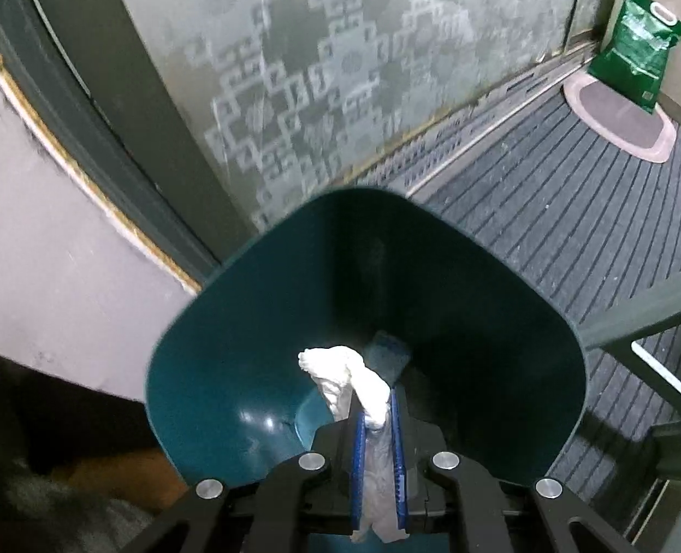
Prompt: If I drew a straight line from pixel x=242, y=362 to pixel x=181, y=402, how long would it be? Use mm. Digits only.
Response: 80

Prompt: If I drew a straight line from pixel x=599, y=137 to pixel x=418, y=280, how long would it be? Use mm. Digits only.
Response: 762

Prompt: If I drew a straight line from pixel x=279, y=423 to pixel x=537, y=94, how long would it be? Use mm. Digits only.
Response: 872

